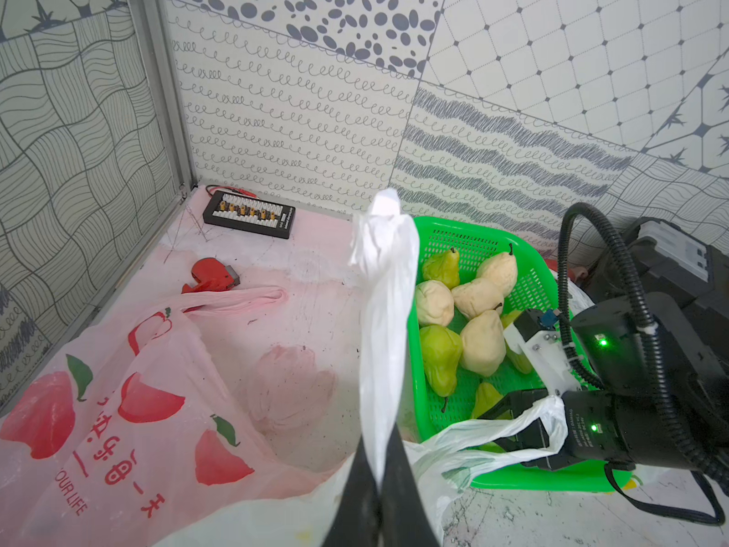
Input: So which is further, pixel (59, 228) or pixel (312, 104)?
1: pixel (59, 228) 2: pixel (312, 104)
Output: 2
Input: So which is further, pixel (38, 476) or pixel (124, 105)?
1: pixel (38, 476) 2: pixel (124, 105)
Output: 2
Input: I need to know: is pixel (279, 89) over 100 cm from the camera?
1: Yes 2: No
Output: 2
